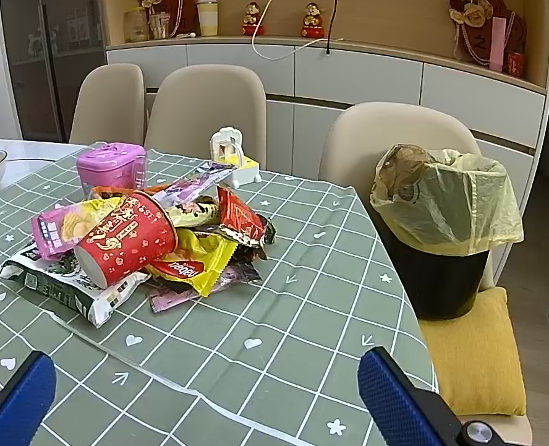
distance from the yellow liner at x=444, y=229 to the pink box at x=110, y=167 is roughly 49.3 cm
distance from the red paper cup at x=126, y=244 to point x=63, y=117 is roughly 177.0 cm
distance from point x=45, y=137 to point x=376, y=442 is roughly 218.2 cm
distance from point x=275, y=94 to point x=276, y=49 is roughly 16.1 cm
distance from point x=408, y=169 to point x=106, y=150 is roughly 45.3 cm
The distance between the camera and the yellow liner at x=444, y=229 comes out to 55.6 cm.
